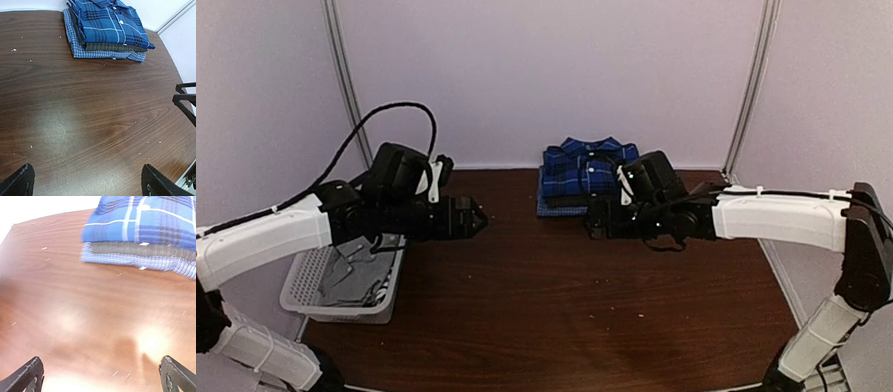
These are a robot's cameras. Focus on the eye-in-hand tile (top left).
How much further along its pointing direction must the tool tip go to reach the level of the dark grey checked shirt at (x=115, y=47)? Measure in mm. The dark grey checked shirt at (x=115, y=47): 339 millimeters.
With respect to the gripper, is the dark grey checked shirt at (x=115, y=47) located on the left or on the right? I'd say right.
